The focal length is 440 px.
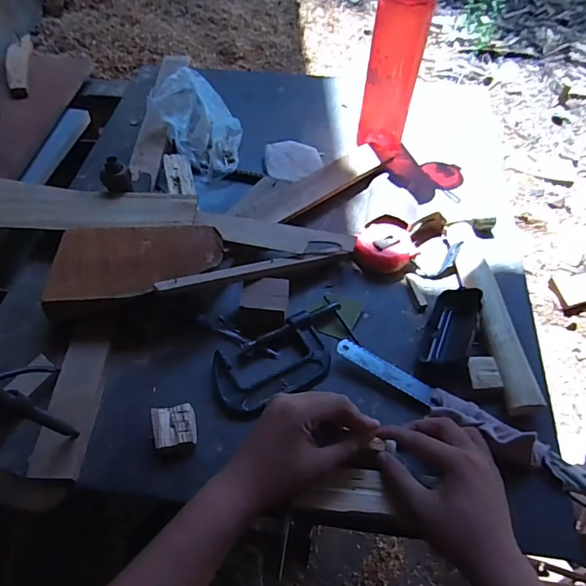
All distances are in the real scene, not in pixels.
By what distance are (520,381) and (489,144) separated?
182.7 centimetres

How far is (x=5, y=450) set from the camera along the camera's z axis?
16.10 inches

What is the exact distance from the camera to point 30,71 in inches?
31.48

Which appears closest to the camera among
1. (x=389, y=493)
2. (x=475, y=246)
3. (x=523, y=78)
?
(x=389, y=493)

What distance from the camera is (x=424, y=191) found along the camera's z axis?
2.241 feet

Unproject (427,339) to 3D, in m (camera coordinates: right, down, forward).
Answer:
(0.152, 0.058, 0.514)

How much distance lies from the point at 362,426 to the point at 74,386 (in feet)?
0.99

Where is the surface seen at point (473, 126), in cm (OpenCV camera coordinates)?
(78.2, -70.2, 212.1)

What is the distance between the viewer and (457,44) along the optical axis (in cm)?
244.2

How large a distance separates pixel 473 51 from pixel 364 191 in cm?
216.1

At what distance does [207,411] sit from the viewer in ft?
1.46

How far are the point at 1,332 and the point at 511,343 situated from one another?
57.7 cm

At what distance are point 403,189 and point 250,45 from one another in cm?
187.8

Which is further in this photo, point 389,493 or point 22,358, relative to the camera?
point 22,358

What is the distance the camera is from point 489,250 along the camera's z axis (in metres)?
1.63

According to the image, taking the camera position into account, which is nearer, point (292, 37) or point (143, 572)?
point (143, 572)

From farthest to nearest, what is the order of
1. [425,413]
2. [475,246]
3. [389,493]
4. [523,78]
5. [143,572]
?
1. [523,78]
2. [475,246]
3. [425,413]
4. [389,493]
5. [143,572]

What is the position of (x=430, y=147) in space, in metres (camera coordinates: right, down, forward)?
(0.566, -0.586, 2.001)

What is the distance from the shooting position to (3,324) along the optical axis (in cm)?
50.3

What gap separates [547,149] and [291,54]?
1.22m

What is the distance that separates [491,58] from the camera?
7.922 ft

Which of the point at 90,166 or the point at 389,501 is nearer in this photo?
the point at 389,501

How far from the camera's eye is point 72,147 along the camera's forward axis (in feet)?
2.47
